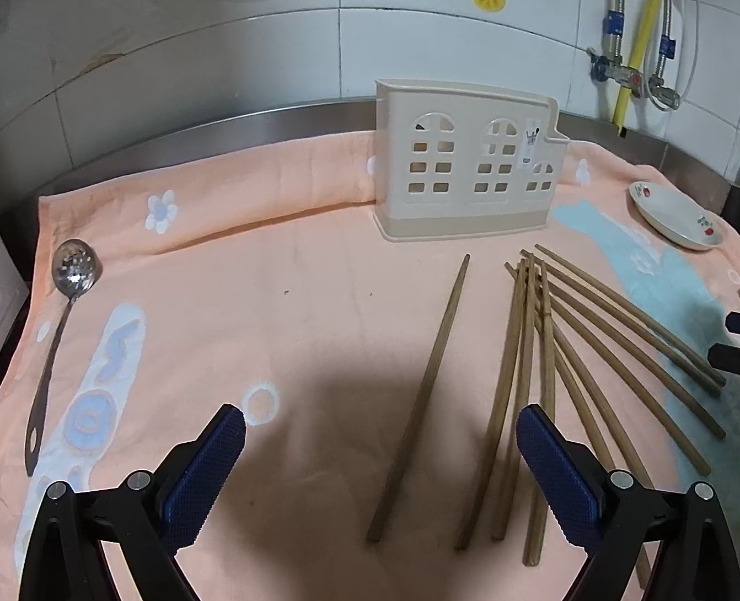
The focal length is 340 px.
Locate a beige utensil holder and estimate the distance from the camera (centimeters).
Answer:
(466, 160), 26.4 centimeters

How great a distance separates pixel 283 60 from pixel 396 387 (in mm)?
327

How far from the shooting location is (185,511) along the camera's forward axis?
61mm

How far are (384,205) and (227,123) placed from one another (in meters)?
0.18

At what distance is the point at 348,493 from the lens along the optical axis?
0.487ft

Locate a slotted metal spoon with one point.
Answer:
[55, 336]

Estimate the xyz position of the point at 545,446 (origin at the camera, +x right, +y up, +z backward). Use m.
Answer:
(0.050, -0.042, -0.082)

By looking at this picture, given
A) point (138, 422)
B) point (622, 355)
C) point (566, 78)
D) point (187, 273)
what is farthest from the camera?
point (566, 78)

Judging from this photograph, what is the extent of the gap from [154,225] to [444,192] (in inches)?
11.58

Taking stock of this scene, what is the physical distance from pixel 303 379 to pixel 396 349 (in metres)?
0.06

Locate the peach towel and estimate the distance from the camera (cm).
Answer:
(296, 298), 25.3 cm

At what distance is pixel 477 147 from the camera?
0.26 metres

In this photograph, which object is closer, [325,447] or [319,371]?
[325,447]

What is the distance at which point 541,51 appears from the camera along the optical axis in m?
0.32

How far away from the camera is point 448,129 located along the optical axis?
9.53 inches

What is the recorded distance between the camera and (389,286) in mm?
263

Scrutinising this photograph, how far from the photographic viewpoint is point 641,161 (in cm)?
43.6

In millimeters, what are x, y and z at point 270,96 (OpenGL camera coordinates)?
(-106, 215, -301)

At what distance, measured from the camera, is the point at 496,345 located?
219 millimetres

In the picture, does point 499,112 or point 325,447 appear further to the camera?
point 499,112
